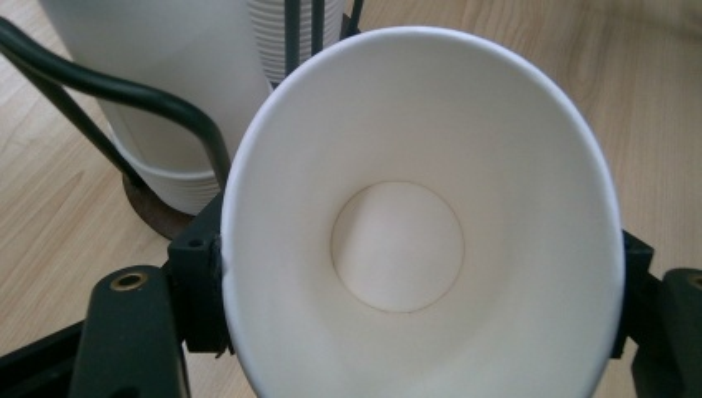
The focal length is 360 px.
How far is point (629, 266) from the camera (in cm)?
7.0
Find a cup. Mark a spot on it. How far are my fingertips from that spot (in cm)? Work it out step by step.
Where the fingertips would meet: at (383, 205), depth ≈ 11.2 cm
Cup: at (414, 249), depth ≈ 13.3 cm
Ahead = object depth - fingertip depth = 13.3 - 11.2 = 2.1 cm
Right of the fingertips ≈ 1.4 cm
Down from the fingertips ≈ 1.7 cm
Straight-line distance = √(ahead² + right² + down²) = √(2.1² + 1.4² + 1.7²) = 3.0 cm
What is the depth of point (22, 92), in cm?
22.7
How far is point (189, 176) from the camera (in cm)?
15.5
